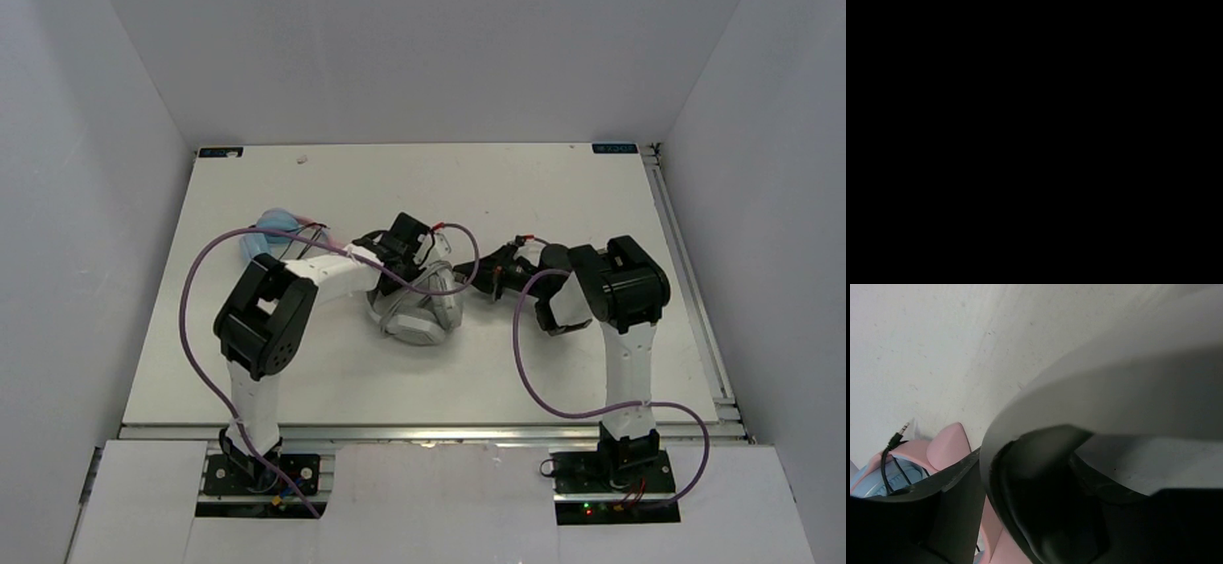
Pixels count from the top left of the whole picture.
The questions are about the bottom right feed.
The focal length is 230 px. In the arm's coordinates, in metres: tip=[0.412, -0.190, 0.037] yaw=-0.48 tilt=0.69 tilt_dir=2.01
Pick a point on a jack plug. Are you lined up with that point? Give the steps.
Jack plug: pixel (899, 437)
Going straight down, the gripper lands at: (1037, 440)
Gap right in the image: about -0.154 m
Gap up in the image: about -0.035 m
Image right, in the arm's axes = (cos(yaw), sin(yaw)) = (cos(-0.48), sin(-0.48)) = (0.887, -0.462)
Image up, in the arm's axes = (-sin(yaw), cos(yaw)) = (0.462, 0.887)
Move = gap right * image right + gap up * image up = -0.154 * (0.887, -0.462) + (-0.035) * (0.462, 0.887) = (-0.153, 0.040) m
Target = tip + move = (0.412, -0.190) + (-0.153, 0.040) = (0.259, -0.150) m
Length of the move = sqrt((-0.153)^2 + 0.040^2) = 0.158 m
Lined up (within 0.02 m)? 0.158 >= 0.02, so no
